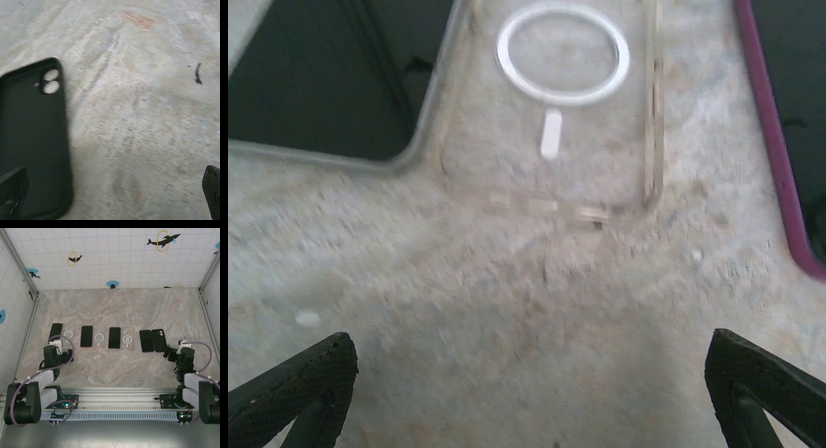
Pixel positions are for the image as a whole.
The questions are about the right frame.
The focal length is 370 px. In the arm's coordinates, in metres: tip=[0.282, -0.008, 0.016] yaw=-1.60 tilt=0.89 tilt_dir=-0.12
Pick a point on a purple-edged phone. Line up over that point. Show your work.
Purple-edged phone: pixel (789, 140)
Spot straight below the gripper: (527, 354)
Error right in the picture ≈ 0.096 m
Error up in the picture ≈ 0.073 m
Picture right, in the arm's axes = (cos(yaw), sin(yaw)) = (cos(-1.60), sin(-1.60)) = (-0.029, -1.000)
Picture up, in the arm's axes = (-sin(yaw), cos(yaw)) = (1.000, -0.029)
Move = error right × picture right + error up × picture up = 0.096 × (-0.029, -1.000) + 0.073 × (1.000, -0.029) = (0.070, -0.098) m
Goal = tip + move = (0.282, -0.008) + (0.070, -0.098) = (0.352, -0.106) m
Length of the move = √(0.070² + (-0.098)²) = 0.120 m
Lined up to begin with (within 0.02 m)? 0.120 ≥ 0.02, so no
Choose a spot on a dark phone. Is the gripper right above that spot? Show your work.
Dark phone: pixel (321, 84)
Spot straight below the gripper: (527, 354)
Error right in the picture ≈ -0.072 m
Error up in the picture ≈ 0.088 m
Picture right, in the arm's axes = (cos(yaw), sin(yaw)) = (cos(-1.60), sin(-1.60)) = (-0.029, -1.000)
Picture up, in the arm's axes = (-sin(yaw), cos(yaw)) = (1.000, -0.029)
Move = error right × picture right + error up × picture up = -0.072 × (-0.029, -1.000) + 0.088 × (1.000, -0.029) = (0.090, 0.069) m
Goal = tip + move = (0.282, -0.008) + (0.090, 0.069) = (0.372, 0.061) m
Length of the move = √(0.090² + 0.069²) = 0.113 m
Lined up (within 0.02 m)? 0.113 ≥ 0.02, so no
